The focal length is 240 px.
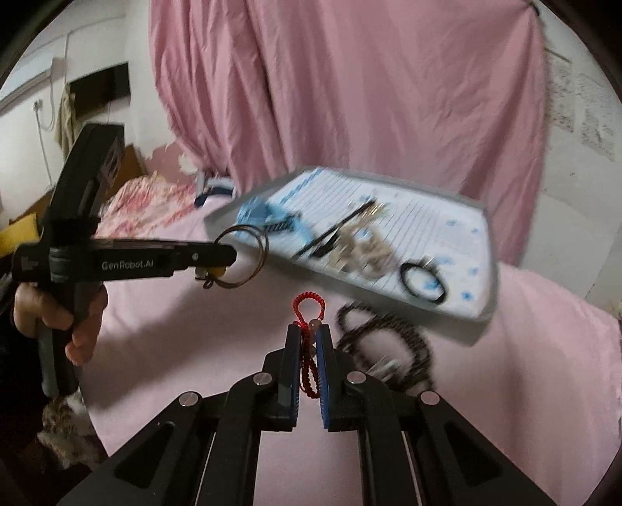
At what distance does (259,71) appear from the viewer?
61.3 cm

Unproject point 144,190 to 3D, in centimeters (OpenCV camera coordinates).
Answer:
(-128.1, -63.5, 148.5)

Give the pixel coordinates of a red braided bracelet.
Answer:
(308, 311)

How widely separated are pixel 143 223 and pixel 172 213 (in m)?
0.19

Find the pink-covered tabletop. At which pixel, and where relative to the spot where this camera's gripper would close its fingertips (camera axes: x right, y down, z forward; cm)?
(175, 350), offset (-12.0, 3.5, 5.5)

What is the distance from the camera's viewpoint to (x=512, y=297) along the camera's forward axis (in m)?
0.18

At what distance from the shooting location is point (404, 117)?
0.57 m

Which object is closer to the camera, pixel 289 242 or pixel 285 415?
pixel 285 415

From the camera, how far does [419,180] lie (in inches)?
26.46

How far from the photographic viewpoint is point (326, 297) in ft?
0.72

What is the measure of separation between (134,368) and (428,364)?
0.823 feet

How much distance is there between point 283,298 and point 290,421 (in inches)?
6.50

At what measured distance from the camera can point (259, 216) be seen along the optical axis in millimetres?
309

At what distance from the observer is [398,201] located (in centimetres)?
34.7

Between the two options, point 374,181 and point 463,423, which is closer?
point 463,423

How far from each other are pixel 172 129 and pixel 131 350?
1.30 m

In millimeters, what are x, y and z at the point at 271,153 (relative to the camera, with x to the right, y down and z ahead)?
(-126, -421, 777)

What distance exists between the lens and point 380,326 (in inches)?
7.24

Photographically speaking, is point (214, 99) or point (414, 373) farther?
point (214, 99)
